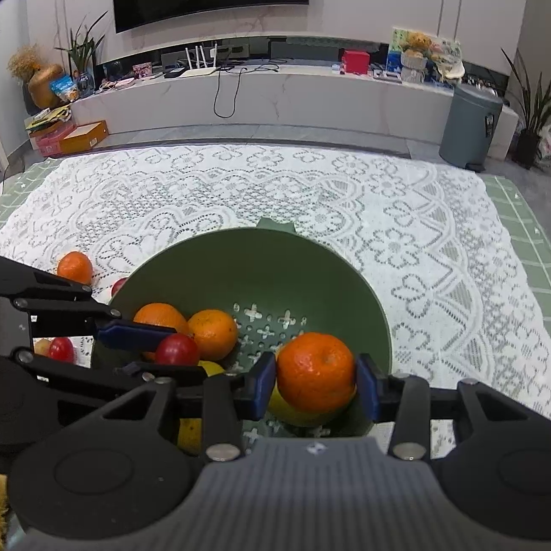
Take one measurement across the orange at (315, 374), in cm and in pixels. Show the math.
Real size ≈ 3.6 cm
Endpoints: (315, 333), (315, 413)
Size in pixels = 413 - 333 = 80 px
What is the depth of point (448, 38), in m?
1.26
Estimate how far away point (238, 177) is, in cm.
45.3
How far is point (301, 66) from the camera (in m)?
1.46
